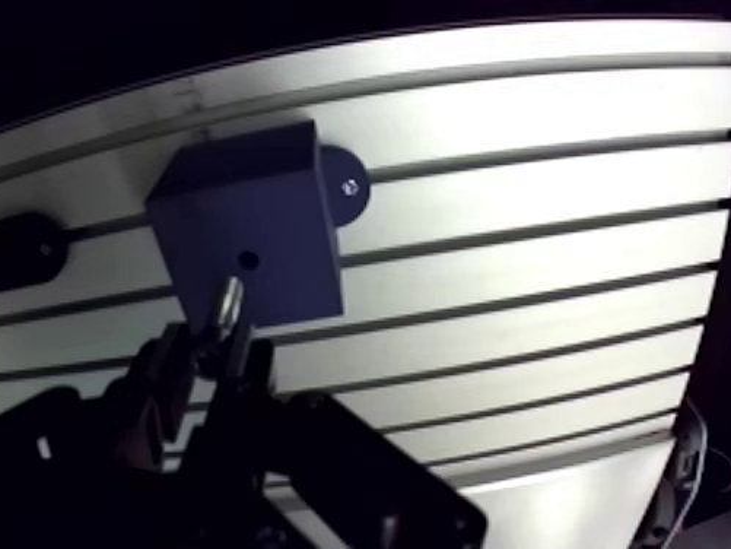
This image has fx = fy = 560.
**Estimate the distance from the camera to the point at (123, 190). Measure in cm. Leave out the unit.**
29.0

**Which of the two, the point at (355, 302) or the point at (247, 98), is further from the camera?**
point at (355, 302)

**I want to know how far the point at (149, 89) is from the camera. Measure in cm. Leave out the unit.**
26.2

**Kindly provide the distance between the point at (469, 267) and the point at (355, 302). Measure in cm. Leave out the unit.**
7.3

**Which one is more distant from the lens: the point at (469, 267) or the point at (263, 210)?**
point at (469, 267)

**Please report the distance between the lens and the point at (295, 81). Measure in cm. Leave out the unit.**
26.9

